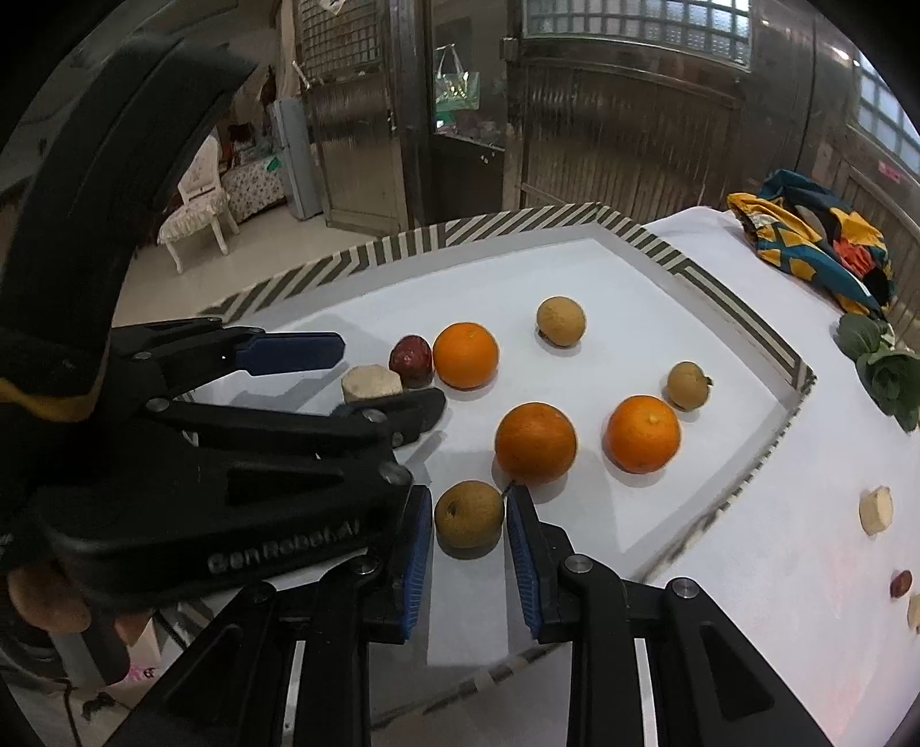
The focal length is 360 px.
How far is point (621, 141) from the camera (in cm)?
58.0
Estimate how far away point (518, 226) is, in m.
0.239
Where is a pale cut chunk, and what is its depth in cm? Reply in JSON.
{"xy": [371, 382], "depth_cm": 15.0}
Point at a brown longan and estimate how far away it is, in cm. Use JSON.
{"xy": [469, 513], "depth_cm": 11.2}
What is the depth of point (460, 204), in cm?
150.8
